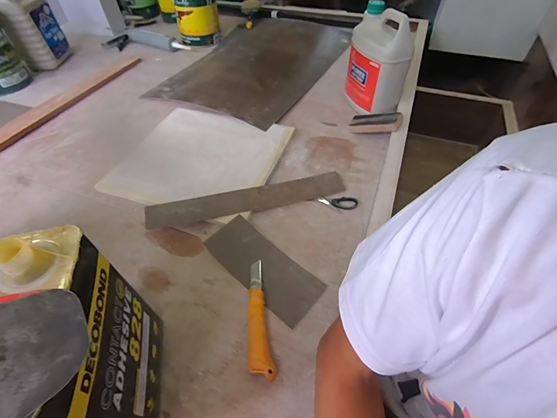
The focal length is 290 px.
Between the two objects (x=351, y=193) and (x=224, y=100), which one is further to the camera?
(x=224, y=100)

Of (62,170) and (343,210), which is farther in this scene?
(62,170)

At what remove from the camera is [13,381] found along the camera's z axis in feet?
0.639

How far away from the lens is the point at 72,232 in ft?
0.920

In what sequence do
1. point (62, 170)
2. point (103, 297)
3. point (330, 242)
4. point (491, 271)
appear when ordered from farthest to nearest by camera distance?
point (62, 170)
point (330, 242)
point (103, 297)
point (491, 271)

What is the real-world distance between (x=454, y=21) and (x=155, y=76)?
1.215 meters

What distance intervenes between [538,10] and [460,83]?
12.18 inches

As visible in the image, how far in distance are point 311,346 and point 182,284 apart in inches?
9.34

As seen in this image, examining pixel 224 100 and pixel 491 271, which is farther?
pixel 224 100

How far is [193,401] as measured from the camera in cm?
39.2

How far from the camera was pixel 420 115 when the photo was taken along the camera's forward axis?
1.265m

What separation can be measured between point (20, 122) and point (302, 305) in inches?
36.10

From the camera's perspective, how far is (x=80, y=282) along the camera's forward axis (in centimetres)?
25.6

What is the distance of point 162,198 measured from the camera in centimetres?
61.5

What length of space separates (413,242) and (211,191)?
19.82 inches

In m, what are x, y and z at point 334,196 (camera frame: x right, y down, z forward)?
(0.120, -0.027, 0.620)

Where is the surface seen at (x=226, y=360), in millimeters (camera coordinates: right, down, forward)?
(-76, 221, 424)

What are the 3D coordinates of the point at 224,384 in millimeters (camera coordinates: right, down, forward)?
(-75, 245, 405)

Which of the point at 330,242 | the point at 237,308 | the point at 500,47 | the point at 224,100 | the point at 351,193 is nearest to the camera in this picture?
the point at 237,308

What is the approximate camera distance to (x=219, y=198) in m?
0.598

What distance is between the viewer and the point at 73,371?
7.81 inches

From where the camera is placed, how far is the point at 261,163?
26.78 inches

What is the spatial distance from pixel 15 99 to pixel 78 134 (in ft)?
1.440
